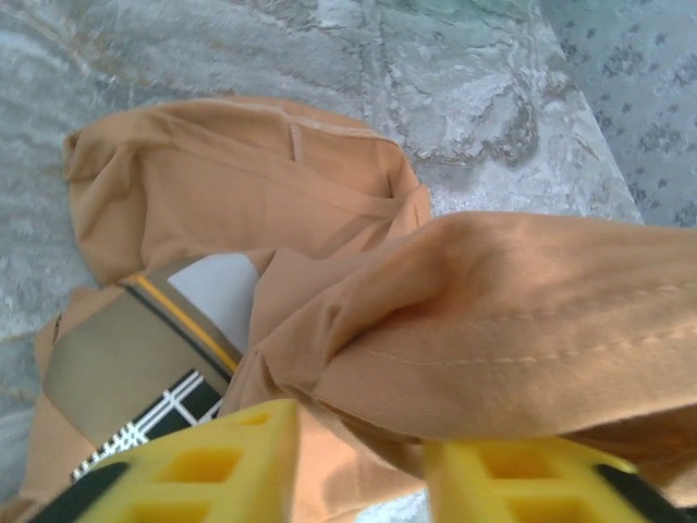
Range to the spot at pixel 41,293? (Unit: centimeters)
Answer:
21.1
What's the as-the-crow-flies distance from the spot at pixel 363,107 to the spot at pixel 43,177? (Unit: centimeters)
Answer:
23.1
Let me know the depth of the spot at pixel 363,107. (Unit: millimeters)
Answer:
353
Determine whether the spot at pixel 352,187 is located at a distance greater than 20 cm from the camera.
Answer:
yes
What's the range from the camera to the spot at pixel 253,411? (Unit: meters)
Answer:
0.082
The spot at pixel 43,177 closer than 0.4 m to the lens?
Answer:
yes
